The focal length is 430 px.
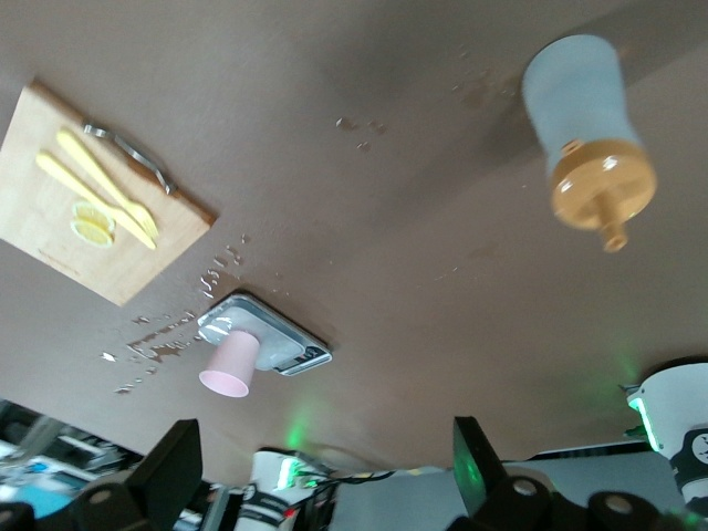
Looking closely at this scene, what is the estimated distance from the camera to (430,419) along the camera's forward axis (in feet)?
2.93

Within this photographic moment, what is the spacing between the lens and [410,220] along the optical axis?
1.645ft

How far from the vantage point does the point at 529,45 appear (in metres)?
0.34

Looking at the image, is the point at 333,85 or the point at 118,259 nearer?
the point at 333,85

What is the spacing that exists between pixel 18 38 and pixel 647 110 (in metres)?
0.59

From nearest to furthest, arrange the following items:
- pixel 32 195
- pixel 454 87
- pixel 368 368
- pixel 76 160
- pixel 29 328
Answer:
pixel 454 87, pixel 76 160, pixel 32 195, pixel 368 368, pixel 29 328

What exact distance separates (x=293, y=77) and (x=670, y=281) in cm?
47.6

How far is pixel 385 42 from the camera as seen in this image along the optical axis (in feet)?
1.19

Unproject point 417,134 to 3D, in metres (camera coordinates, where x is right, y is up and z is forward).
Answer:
(0.060, 0.130, 0.418)

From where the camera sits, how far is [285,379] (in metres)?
0.88

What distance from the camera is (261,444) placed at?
1.24 meters

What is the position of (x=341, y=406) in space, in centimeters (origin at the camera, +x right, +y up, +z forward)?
(-3.3, -30.3, 92.9)

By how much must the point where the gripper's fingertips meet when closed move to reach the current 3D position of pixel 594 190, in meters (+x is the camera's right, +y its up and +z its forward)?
(0.150, 0.104, 0.084)

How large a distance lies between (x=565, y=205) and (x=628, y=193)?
0.03 m

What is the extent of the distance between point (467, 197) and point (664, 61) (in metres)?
0.20

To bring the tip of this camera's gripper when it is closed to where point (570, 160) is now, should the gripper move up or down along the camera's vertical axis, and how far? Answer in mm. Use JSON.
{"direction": "up", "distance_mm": 123}

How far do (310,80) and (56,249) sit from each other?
0.52 metres

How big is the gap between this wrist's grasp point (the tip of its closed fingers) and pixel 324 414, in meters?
0.86

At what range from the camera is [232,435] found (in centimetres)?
122.6

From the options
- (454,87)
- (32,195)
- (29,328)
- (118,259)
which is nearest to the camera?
(454,87)

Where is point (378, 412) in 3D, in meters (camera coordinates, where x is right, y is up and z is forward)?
(0.047, -0.309, 0.911)

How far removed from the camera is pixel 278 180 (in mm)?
497

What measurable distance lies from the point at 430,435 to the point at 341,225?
24.73 inches

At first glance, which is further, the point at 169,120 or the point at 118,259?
the point at 118,259

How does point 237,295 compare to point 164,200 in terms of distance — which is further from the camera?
point 237,295

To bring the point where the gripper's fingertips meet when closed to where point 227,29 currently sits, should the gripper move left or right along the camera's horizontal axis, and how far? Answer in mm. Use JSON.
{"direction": "left", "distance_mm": 104}

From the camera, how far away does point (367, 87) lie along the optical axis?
0.39m
